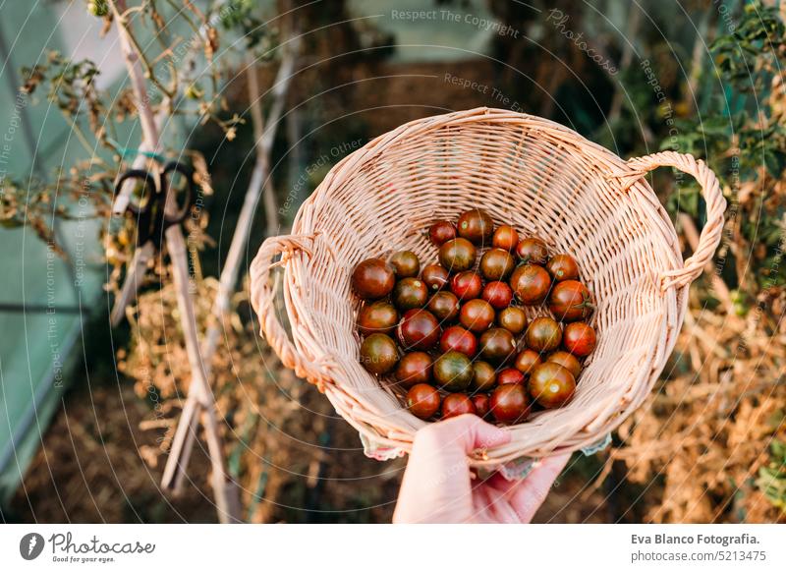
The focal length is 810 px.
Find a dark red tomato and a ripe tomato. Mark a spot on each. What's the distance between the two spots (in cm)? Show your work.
Dark red tomato: pixel (551, 385), depth ≈ 60.8 cm
Ripe tomato: pixel (570, 301), depth ≈ 65.5 cm
Difference in the image plane ≈ 6.7 cm
Depth difference = 65.5 − 60.8 = 4.7 cm
Distance = √(difference in the image plane² + depth difference²) = √(6.7² + 4.7²) = 8.2 cm
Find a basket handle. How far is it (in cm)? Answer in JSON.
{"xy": [269, 298], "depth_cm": 52.5}
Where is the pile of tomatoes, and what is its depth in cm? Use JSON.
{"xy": [476, 322], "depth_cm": 66.7}
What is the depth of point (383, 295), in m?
0.675
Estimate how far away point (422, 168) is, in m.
0.702
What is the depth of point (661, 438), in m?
0.852
